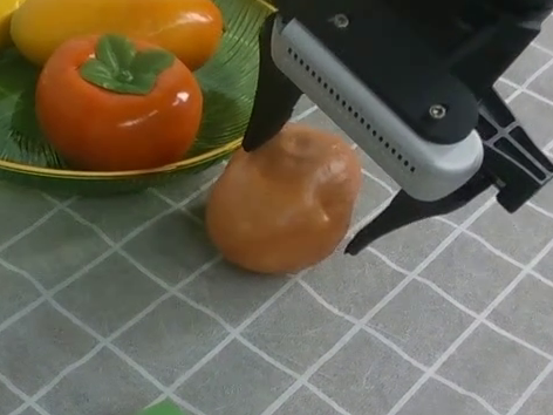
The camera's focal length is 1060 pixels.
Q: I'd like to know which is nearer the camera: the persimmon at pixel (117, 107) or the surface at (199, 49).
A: The persimmon at pixel (117, 107).
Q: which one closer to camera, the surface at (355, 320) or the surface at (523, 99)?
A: The surface at (355, 320).
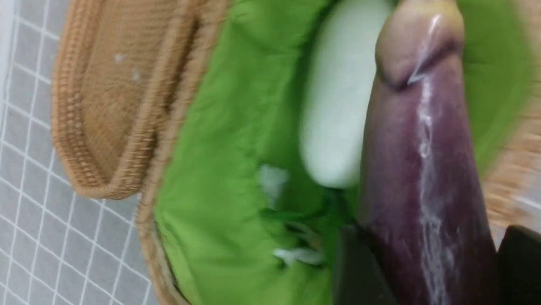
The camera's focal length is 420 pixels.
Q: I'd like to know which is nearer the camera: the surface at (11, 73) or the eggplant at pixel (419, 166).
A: The eggplant at pixel (419, 166).
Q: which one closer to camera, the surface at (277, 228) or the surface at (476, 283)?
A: The surface at (476, 283).
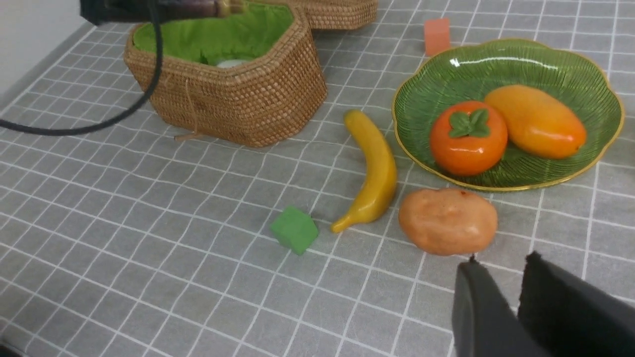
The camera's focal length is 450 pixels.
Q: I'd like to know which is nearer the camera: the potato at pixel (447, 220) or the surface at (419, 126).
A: The potato at pixel (447, 220).
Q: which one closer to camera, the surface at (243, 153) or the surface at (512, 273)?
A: The surface at (512, 273).
